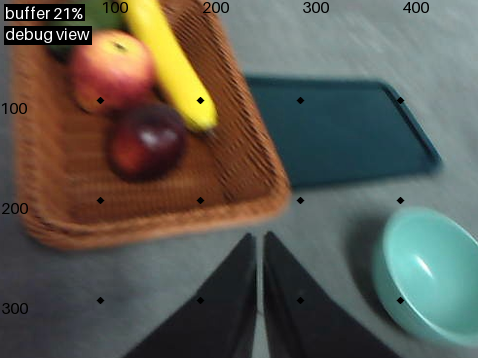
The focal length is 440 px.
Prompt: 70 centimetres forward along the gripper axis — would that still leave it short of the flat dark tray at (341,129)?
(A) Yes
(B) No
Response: (B) No

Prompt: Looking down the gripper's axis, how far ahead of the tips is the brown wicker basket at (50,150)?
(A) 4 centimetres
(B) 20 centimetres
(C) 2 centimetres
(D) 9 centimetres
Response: (B) 20 centimetres

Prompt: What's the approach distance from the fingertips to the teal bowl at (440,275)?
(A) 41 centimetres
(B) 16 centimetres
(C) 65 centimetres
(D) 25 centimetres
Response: (D) 25 centimetres

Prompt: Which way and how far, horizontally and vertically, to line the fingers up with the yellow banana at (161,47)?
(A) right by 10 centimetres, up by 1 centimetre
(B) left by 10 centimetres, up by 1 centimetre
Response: (B) left by 10 centimetres, up by 1 centimetre

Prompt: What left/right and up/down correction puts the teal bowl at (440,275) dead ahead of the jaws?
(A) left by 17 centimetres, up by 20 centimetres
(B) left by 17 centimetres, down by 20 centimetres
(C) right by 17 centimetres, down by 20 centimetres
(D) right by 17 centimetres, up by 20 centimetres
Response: (C) right by 17 centimetres, down by 20 centimetres

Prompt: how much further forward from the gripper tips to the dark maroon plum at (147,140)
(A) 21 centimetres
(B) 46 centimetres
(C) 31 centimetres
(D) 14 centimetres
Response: (A) 21 centimetres

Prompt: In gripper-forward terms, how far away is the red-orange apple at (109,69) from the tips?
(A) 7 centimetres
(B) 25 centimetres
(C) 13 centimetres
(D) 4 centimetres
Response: (B) 25 centimetres

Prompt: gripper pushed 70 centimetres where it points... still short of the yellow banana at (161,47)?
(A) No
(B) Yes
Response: (A) No

